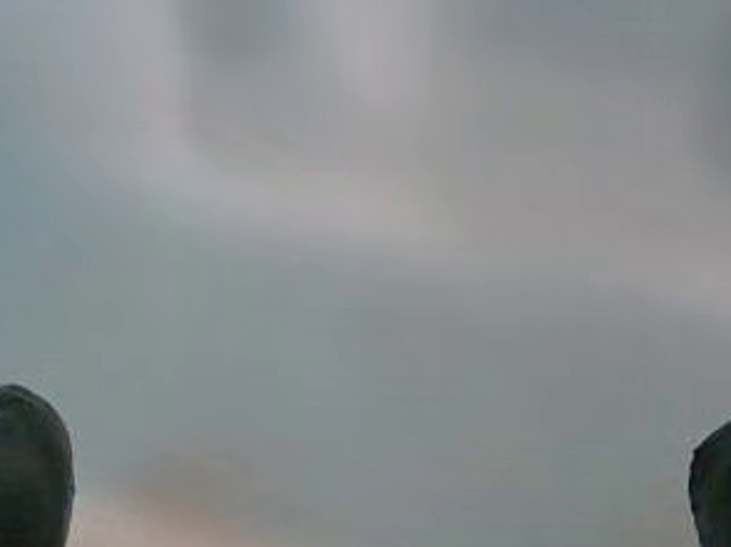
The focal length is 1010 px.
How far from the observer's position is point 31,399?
9.4 cm

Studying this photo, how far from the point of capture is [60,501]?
0.299ft

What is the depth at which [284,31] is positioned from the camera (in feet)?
0.526

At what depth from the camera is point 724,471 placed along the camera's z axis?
0.095 metres
